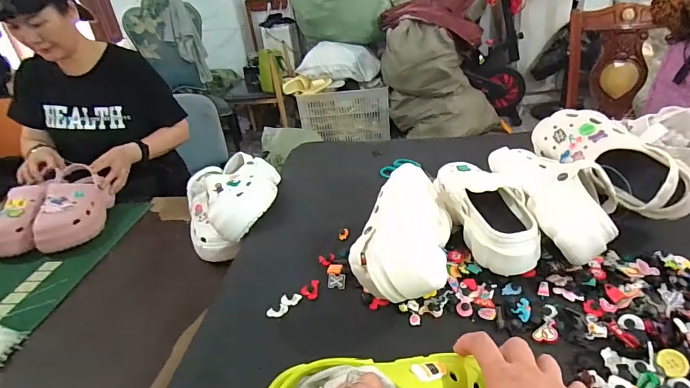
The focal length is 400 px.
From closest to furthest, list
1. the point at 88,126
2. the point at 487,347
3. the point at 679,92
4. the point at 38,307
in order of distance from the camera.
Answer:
1. the point at 487,347
2. the point at 38,307
3. the point at 679,92
4. the point at 88,126

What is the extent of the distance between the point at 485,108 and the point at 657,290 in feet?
7.025

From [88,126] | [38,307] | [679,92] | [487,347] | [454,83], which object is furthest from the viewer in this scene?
[454,83]

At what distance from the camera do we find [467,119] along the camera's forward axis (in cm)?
248.2

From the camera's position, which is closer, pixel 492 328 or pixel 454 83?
pixel 492 328

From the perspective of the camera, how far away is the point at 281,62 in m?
2.609

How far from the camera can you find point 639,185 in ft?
1.878

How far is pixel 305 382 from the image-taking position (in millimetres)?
360

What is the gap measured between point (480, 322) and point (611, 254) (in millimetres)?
246

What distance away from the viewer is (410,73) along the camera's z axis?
2.355 meters

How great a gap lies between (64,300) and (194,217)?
0.275 m

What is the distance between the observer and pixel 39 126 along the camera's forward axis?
1261 mm

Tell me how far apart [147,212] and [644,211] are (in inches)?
42.37

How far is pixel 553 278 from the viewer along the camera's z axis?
1.815ft

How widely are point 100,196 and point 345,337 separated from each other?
793mm

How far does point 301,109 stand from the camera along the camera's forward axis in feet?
8.964

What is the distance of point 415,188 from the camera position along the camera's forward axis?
2.062 ft

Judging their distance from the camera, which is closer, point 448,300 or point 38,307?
point 448,300

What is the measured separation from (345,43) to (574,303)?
240.8cm

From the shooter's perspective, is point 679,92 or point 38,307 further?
point 679,92

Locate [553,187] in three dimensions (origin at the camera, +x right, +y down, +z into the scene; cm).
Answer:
(30.8, -0.9, 56.5)

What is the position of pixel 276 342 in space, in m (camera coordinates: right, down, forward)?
(-0.093, 0.205, 0.570)

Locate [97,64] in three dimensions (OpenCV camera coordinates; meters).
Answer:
(-0.699, -0.370, 1.186)
